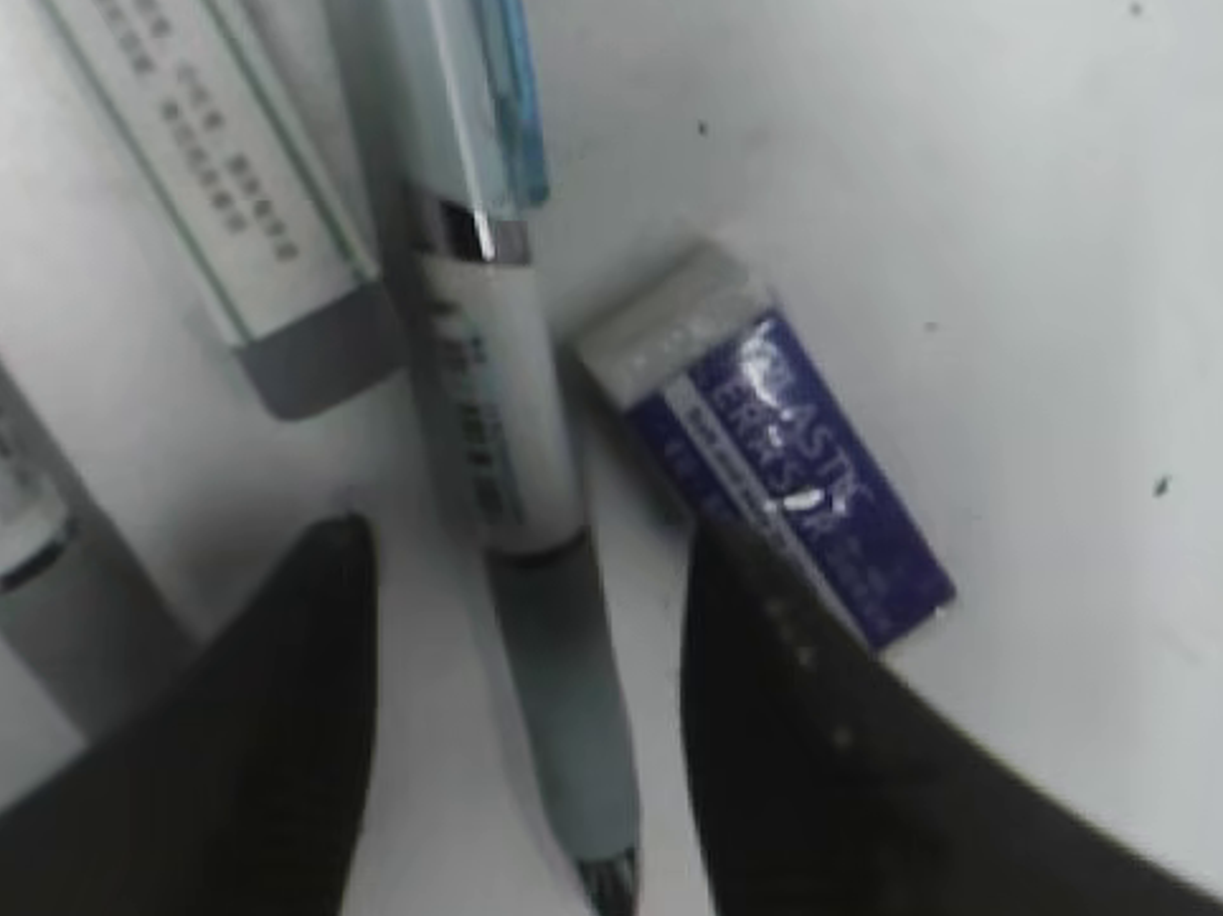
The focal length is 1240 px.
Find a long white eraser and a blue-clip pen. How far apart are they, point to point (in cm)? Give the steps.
Long white eraser: pixel (176, 69), depth ≈ 11.2 cm
Blue-clip pen: pixel (465, 298), depth ≈ 12.1 cm
Gap in the image plane ≈ 3.3 cm
Depth gap = 12.1 - 11.2 = 0.9 cm
Distance = √(gap in the image plane² + depth gap²) = √(3.3² + 0.9²) = 3.4 cm
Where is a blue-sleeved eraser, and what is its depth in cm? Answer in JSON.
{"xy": [795, 478], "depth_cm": 13.0}
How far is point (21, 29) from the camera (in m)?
0.11
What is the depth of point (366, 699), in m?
0.11
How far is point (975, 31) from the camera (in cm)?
13.1
